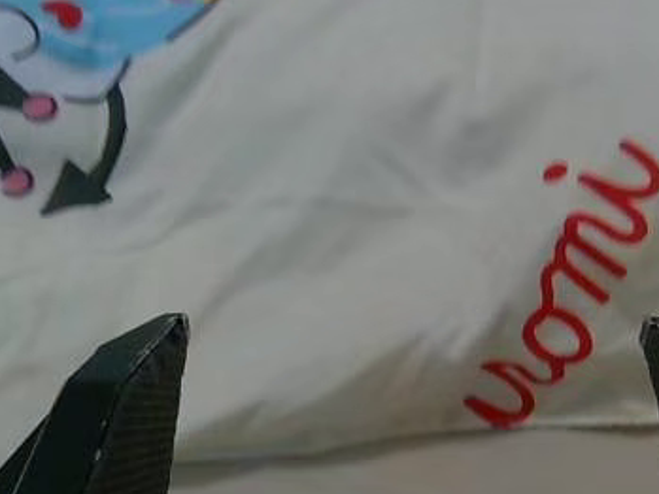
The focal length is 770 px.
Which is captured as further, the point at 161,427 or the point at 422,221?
the point at 422,221

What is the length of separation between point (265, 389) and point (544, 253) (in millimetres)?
88

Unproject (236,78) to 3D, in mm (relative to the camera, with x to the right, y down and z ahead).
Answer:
(-30, -55, 253)

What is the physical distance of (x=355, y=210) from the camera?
0.231m

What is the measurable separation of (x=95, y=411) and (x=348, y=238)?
154 mm

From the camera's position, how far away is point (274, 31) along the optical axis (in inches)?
10.24

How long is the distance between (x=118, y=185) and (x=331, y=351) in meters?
0.087

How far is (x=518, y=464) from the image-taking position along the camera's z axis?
223 millimetres

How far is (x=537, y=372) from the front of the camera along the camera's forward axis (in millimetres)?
220

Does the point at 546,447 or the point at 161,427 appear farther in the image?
the point at 546,447

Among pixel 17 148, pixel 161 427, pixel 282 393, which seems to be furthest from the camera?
pixel 17 148

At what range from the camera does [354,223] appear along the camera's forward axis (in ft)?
0.754

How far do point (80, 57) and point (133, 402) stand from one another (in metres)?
0.203

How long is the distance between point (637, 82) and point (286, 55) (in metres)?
0.111

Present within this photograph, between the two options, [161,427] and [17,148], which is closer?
[161,427]

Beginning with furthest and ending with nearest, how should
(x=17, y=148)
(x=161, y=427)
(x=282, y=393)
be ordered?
(x=17, y=148) > (x=282, y=393) > (x=161, y=427)

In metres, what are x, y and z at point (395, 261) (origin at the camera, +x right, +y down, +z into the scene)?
(0.019, 0.004, 0.224)

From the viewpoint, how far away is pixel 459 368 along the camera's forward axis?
21.8 cm

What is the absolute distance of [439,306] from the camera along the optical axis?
21.8 centimetres

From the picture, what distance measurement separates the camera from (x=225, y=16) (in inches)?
10.46

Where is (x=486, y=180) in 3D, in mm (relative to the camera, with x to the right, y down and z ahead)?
(47, -20, 227)

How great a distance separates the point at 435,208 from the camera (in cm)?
22.7

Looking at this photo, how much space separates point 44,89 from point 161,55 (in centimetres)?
4.0
